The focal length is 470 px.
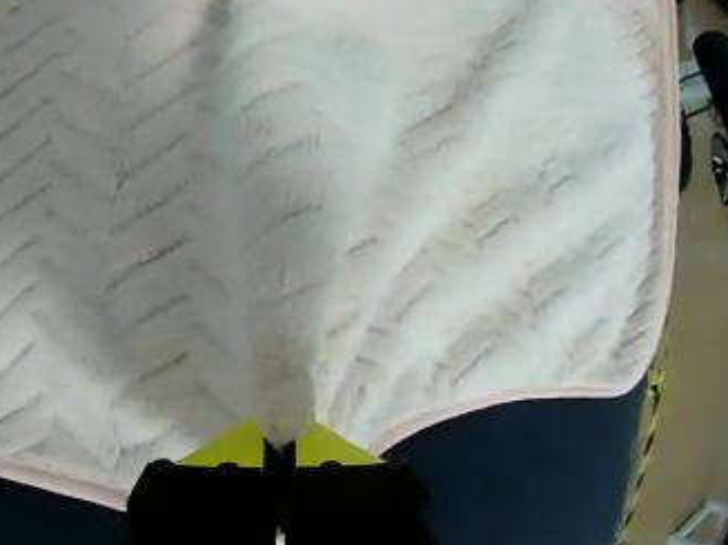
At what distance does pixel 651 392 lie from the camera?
1.449m

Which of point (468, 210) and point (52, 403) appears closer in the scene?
point (52, 403)

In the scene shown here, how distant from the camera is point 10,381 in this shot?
0.124m

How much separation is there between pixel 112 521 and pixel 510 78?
0.272 meters

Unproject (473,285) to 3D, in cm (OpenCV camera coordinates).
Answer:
(4.8, 0.6, 20.3)

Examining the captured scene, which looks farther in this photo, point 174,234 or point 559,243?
point 559,243

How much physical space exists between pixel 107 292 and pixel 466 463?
0.191 metres

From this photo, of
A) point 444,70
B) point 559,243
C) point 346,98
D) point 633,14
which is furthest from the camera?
point 633,14

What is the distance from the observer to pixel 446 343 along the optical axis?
199 mm

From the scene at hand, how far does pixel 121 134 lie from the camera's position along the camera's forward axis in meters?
0.137

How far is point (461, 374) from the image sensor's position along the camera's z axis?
20.2 cm

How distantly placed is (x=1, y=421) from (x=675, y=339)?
193.9cm

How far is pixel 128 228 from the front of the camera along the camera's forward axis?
0.454 ft

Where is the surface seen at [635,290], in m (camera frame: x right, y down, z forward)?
(0.177, 0.013, 0.267)

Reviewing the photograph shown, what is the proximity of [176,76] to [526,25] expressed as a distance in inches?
7.07

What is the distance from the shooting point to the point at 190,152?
145 millimetres

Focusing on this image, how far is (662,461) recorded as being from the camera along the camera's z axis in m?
1.546
